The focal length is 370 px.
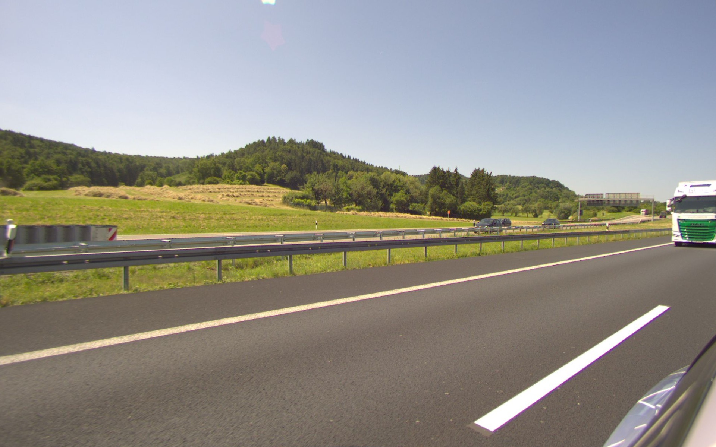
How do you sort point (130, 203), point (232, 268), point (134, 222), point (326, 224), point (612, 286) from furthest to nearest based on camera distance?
point (326, 224) → point (130, 203) → point (134, 222) → point (232, 268) → point (612, 286)

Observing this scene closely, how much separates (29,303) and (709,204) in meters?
30.3

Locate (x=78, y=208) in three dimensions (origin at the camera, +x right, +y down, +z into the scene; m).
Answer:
(-21.92, -0.80, 29.57)

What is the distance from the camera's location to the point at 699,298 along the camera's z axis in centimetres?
712

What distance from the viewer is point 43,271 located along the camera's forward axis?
691cm

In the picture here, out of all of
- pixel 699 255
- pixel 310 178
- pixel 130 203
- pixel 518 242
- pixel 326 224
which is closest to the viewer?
pixel 699 255

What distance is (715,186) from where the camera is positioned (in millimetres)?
21296

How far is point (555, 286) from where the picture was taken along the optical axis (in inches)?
326

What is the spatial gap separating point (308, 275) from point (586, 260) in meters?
10.4

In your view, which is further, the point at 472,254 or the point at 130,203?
the point at 130,203

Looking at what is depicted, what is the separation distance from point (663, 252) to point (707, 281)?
10.2 meters

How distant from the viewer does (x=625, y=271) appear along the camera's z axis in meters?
10.8

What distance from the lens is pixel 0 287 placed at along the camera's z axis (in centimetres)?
666

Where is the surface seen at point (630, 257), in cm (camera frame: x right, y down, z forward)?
(1097, 146, 1463)

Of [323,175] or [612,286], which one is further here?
[323,175]

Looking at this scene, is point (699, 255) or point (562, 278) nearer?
point (562, 278)

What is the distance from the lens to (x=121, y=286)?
8.00 meters

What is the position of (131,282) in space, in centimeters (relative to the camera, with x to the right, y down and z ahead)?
(-513, 142, 858)

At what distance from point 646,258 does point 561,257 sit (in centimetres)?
317

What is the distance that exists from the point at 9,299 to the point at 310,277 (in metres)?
5.78

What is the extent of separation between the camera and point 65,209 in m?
28.8

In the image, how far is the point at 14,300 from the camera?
21.9 ft

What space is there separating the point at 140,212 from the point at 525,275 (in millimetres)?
32236
